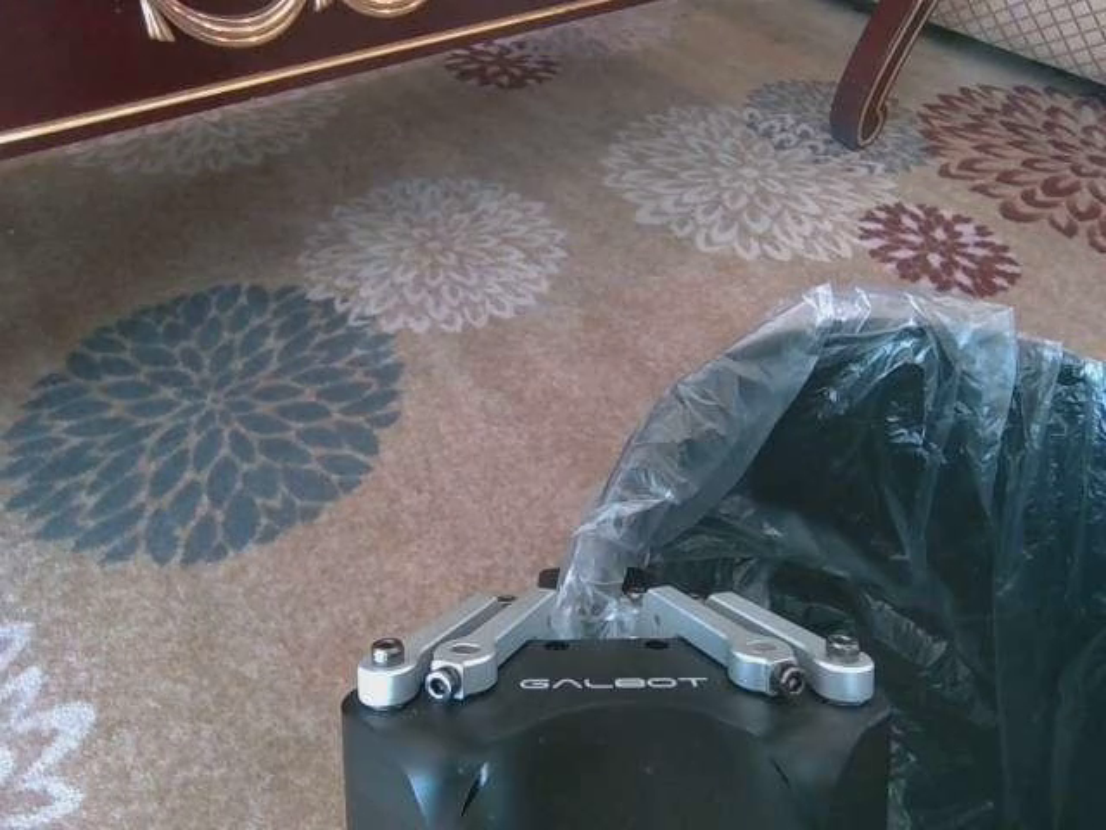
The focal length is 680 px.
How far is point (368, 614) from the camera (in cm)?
55.2
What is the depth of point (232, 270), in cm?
82.4
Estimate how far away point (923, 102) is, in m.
1.230
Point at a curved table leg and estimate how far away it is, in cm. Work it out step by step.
Location: (858, 113)
Opposite edges: (852, 56), (897, 75)
Span in the image = sqrt((897 - 852)**2 + (75 - 56)**2) = 49 px
Actual span ~ 7.6 cm
Distance from the camera = focal length * actual span / span in the image = 680 * 7.6 / 49 = 105.5 cm
